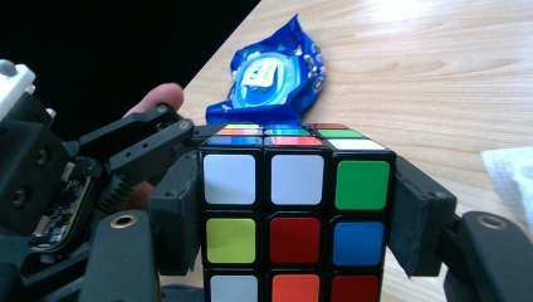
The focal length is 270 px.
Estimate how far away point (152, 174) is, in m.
0.149
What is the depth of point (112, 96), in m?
0.782
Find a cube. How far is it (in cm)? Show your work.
Location: (296, 239)
Opposite edges: (201, 212), (390, 212)
Apparent size = 390 - 201 = 189 px
Physical size: about 5.6 cm
Distance = focal length * physical size / apparent size = 270 * 5.6 / 189 = 8.0 cm
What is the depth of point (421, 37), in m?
0.288
